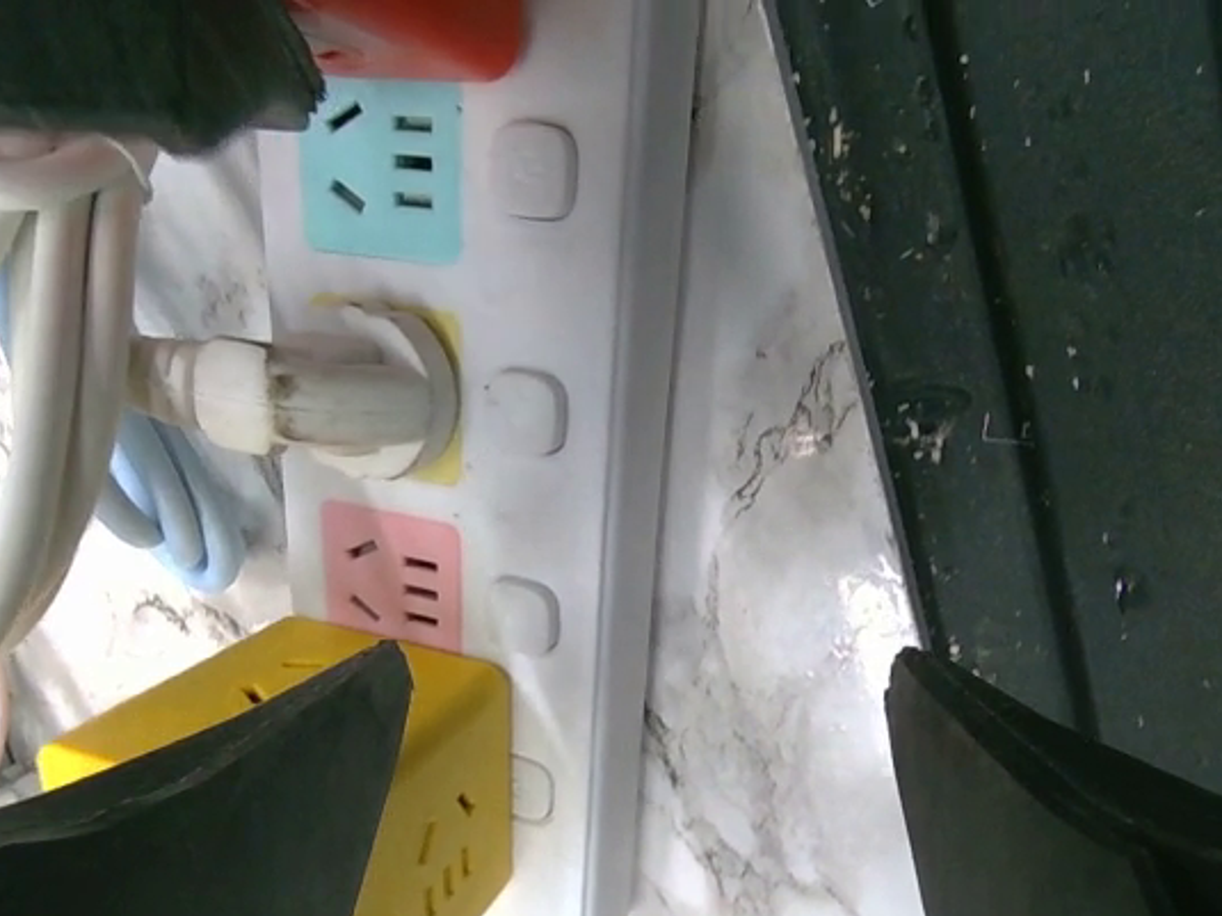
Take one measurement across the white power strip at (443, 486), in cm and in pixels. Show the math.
True size ≈ 7.9 cm
Opposite edges: (287, 475), (658, 502)
Size in pixels = √((658 − 287)² + (502 − 475)²) = 372 px
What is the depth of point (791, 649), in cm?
20.3
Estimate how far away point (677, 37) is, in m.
0.154
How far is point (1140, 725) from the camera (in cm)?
18.8
